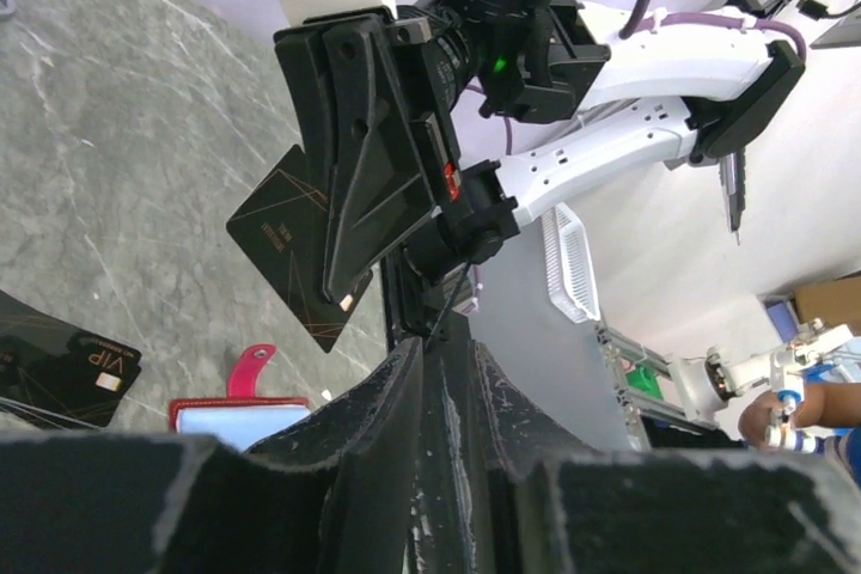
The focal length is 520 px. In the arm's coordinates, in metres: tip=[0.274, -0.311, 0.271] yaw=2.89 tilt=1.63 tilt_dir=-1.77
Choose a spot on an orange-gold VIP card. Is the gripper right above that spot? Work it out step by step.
Orange-gold VIP card: at (46, 371)
Where the gripper would land: (136, 548)
Gap right in the picture ≈ -0.084 m
Gap up in the picture ≈ 0.074 m
Picture right, in the arm's axes = (cos(yaw), sin(yaw)) = (cos(2.89), sin(2.89)) = (-0.969, 0.249)
Picture up, in the arm's axes = (-sin(yaw), cos(yaw)) = (-0.249, -0.969)
Move = gap right * picture right + gap up * picture up = -0.084 * (-0.969, 0.249) + 0.074 * (-0.249, -0.969) = (0.063, -0.093) m
New position = tip + move = (0.274, -0.311) + (0.063, -0.093) = (0.337, -0.404) m
Distance to move = sqrt(0.063^2 + (-0.093)^2) = 0.112 m
Lined up (within 0.02 m)? 0.112 >= 0.02, so no
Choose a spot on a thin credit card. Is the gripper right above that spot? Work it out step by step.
Thin credit card: at (278, 224)
Where the gripper would land: (136, 548)
Gap right in the picture ≈ -0.038 m, ignoring height (the point only appears right of the landing spot because of the viewpoint)
Gap up in the picture ≈ 0.092 m
Picture right, in the arm's axes = (cos(yaw), sin(yaw)) = (cos(2.89), sin(2.89)) = (-0.969, 0.249)
Picture up, in the arm's axes = (-sin(yaw), cos(yaw)) = (-0.249, -0.969)
Move = gap right * picture right + gap up * picture up = -0.038 * (-0.969, 0.249) + 0.092 * (-0.249, -0.969) = (0.014, -0.099) m
New position = tip + move = (0.274, -0.311) + (0.014, -0.099) = (0.288, -0.410) m
Distance to move = sqrt(0.014^2 + (-0.099)^2) = 0.100 m
Lined up (within 0.02 m)? 0.100 >= 0.02, so no
